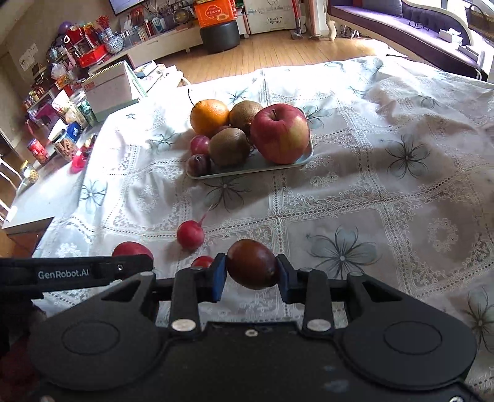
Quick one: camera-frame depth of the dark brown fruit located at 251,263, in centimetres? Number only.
12.5
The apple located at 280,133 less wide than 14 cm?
Yes
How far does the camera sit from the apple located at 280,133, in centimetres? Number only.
26.4
